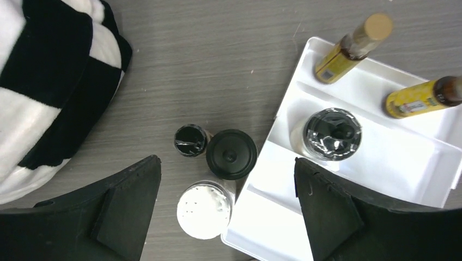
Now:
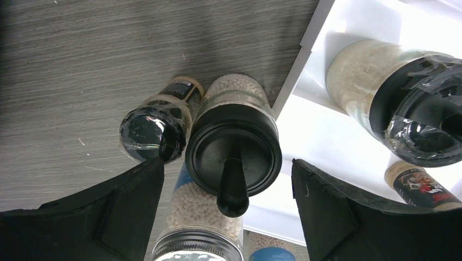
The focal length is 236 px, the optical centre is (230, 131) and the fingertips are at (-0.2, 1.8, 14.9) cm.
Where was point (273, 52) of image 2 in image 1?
[258, 122]
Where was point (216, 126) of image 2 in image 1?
[223, 134]
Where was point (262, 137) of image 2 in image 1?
[248, 142]
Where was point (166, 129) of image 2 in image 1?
[199, 134]
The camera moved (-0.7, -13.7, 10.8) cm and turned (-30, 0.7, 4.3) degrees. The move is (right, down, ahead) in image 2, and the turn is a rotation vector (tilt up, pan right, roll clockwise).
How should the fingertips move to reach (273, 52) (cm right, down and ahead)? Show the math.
Match in image 1: (258, 122)
Lens distortion: small
Corrected for the turn = (258, 122) rotated by (30, -0.7, -4.3) degrees = (254, -20)
Shift in y = -20 - 52 = -72 px
Pixels from centre = -20 - 131 = -151 px
Depth = (focal length × move down - pixels from centre × move ahead) / shift = (236 × (-13.7) - (-151) × 10.8) / (-72) = (-3233.2 - (-1630.8)) / (-72) = -1602.4 / (-72) = 22.3 cm
Right of the camera = (x - centre x) × depth / focal length = (273 - 230) × 22.3 / 236 = 4.1 cm
Down from the camera = (y - centre y) × depth / focal length = (52 - 131) × 22.3 / 236 = -7.5 cm
Offset = (right, down, depth) - fingertips = (4.1, -7.5, 22.3) - (-0.2, 1.8, 14.9) = (4.3, -9.3, 7.4) cm
Between the fingers? no
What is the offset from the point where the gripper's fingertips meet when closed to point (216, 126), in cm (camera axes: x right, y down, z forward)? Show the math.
Match in image 1: (223, 134)
Lens distortion: small
Corrected for the turn = (223, 134) rotated by (30, -0.7, -4.3) degrees = (214, 0)
Shift in y = 0 - 126 = -126 px
Pixels from centre = 0 - 131 = -131 px
Depth = (focal length × move down - pixels from centre × move ahead) / shift = (236 × (-13.7) - (-131) × 10.8) / (-126) = (-3233.2 - (-1414.8)) / (-126) = -1818.4 / (-126) = 14.4 cm
Right of the camera = (x - centre x) × depth / focal length = (216 - 230) × 14.4 / 236 = -0.9 cm
Down from the camera = (y - centre y) × depth / focal length = (126 - 131) × 14.4 / 236 = -0.3 cm
Offset = (right, down, depth) - fingertips = (-0.9, -0.3, 14.4) - (-0.2, 1.8, 14.9) = (-0.7, -2.1, -0.5) cm
Between the fingers? maybe
